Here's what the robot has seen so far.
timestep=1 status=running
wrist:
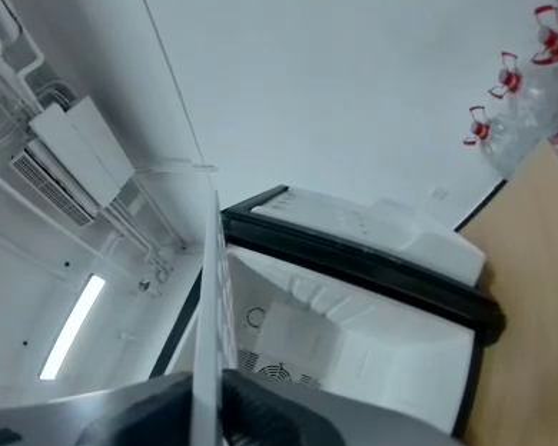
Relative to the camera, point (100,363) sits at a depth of 1.8m.
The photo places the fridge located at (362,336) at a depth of 0.4m.
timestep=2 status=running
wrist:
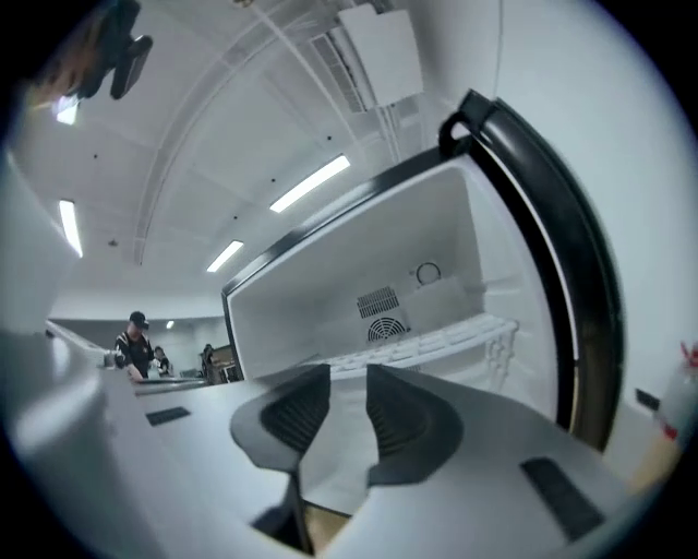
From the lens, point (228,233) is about 2.8m away.
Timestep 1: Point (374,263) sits 0.3m from the camera.
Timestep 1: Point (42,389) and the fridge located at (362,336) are 3.3m apart.
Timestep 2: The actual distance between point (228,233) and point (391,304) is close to 3.7m.
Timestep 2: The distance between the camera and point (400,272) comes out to 0.3m.
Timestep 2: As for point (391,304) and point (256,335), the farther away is point (391,304).
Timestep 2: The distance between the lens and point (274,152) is 1.8m.
